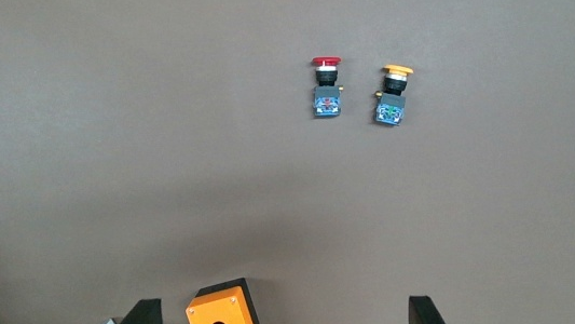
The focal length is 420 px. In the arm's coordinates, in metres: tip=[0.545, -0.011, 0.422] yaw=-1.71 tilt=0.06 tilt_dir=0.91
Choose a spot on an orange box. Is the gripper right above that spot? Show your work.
Orange box: at (222, 319)
Going straight down, the gripper lands at: (318, 169)
Gap right in the image ≈ -0.127 m
Gap up in the image ≈ -0.190 m
Image right, in the arm's axes = (cos(yaw), sin(yaw)) = (cos(-1.71), sin(-1.71)) = (-0.139, -0.990)
Image up, in the arm's axes = (-sin(yaw), cos(yaw)) = (0.990, -0.139)
Move = gap right × image right + gap up × image up = -0.127 × (-0.139, -0.990) + (-0.190) × (0.990, -0.139) = (-0.170, 0.152) m
Target = tip + move = (0.545, -0.011) + (-0.170, 0.152) = (0.375, 0.141) m
Length of the move = √((-0.170)² + 0.152²) = 0.228 m
Lined up (within 0.02 m)? 0.228 ≥ 0.02, so no
